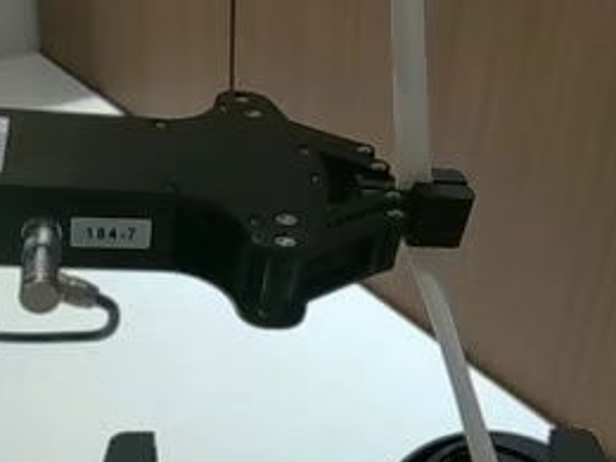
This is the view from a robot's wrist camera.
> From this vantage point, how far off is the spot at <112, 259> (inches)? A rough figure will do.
10 inches.
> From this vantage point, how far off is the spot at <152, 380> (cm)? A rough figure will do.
51 centimeters.
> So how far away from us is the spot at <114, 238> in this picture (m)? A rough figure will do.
0.24 meters.
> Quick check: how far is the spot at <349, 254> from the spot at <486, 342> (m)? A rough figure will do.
0.30 meters.
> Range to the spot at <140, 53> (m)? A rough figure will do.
0.79 meters.
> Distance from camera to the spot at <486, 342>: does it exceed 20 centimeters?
Yes.
